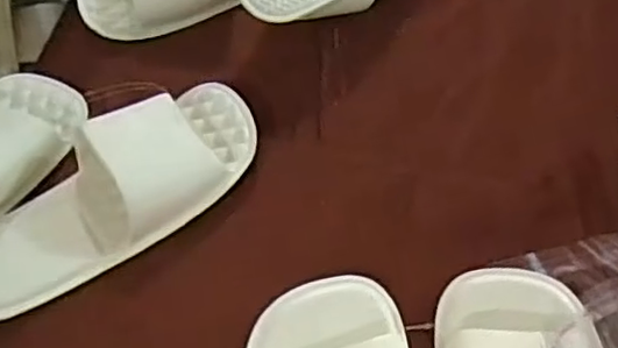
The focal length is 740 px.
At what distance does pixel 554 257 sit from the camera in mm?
537

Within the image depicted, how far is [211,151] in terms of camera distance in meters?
0.584

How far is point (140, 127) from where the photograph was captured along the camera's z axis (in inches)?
22.61

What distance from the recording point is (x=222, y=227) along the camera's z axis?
58.7cm

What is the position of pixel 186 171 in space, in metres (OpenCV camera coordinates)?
(-0.089, -0.003, 0.566)

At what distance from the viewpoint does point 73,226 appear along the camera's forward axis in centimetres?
58.0

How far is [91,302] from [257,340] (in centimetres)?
13.3

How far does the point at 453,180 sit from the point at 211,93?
0.212 metres

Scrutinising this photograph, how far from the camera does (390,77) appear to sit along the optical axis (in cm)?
63.1

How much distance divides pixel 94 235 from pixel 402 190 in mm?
235

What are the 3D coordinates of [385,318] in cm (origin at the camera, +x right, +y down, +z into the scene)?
(5.6, 10.1, 53.0)

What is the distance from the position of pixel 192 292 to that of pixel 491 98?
0.959 ft

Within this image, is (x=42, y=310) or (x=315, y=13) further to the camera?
(x=315, y=13)

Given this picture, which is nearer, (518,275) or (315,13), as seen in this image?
(518,275)

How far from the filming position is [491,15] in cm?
66.1

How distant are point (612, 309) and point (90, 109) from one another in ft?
1.440

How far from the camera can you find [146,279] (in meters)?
0.574

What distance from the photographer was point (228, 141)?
23.35 inches

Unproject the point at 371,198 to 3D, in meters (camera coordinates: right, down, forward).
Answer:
(0.052, 0.018, 0.585)

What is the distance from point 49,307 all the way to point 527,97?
411 millimetres
